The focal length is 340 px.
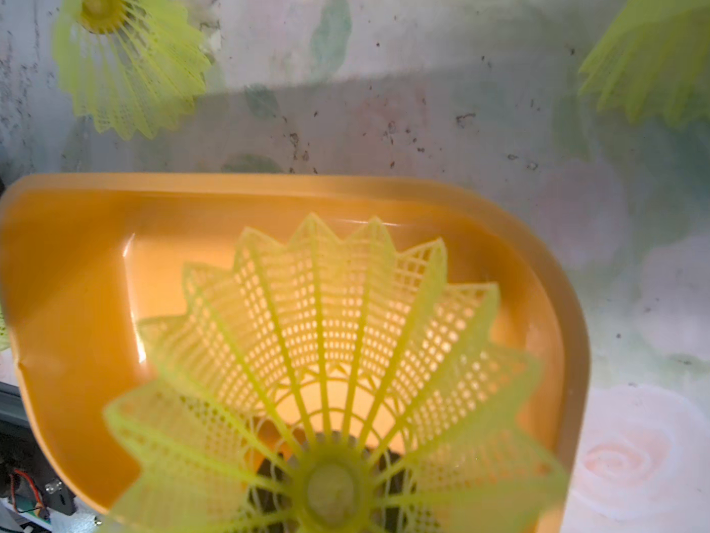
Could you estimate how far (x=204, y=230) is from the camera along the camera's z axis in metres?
0.19

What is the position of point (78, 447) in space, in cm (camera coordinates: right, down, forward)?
(-15.6, 9.5, 17.5)

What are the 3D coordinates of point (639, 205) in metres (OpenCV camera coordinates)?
(0.105, -0.021, 0.139)

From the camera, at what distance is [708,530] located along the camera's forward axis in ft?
0.52

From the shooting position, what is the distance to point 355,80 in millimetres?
153

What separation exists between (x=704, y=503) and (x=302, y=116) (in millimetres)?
234

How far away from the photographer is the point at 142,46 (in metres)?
0.15

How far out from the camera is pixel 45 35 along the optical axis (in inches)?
7.47

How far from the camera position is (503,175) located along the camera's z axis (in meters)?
0.15

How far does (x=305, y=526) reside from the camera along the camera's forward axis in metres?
0.09

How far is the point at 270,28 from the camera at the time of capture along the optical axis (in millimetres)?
157

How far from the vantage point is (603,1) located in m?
0.13

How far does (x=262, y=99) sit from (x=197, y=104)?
0.129 feet

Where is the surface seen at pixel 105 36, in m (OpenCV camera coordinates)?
(-0.114, -0.097, 0.145)

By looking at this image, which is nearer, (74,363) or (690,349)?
(690,349)

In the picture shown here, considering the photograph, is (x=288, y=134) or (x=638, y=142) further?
(x=288, y=134)

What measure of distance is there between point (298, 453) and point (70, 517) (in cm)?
38.0

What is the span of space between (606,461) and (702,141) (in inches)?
4.96

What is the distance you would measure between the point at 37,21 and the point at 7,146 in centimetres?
8.5

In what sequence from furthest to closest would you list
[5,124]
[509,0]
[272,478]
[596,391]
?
[5,124], [596,391], [509,0], [272,478]

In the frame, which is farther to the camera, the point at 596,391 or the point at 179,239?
the point at 179,239

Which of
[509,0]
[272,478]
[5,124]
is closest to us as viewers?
[272,478]

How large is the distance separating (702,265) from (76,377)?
29.6 centimetres
